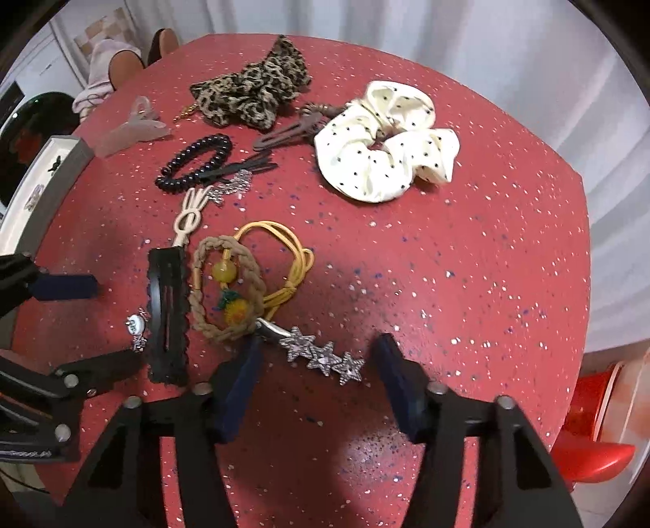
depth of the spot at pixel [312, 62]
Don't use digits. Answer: Twenty-two centimetres
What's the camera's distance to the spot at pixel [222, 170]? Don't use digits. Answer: Sixteen centimetres
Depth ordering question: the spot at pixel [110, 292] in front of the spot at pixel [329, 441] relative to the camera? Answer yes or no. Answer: No
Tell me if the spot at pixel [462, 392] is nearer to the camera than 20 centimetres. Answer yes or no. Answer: Yes
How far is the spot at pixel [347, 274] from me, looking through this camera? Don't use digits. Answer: Fourteen centimetres
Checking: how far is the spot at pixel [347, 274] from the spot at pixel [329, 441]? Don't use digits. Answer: Nine centimetres
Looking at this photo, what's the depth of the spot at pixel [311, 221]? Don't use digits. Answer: Fifteen centimetres
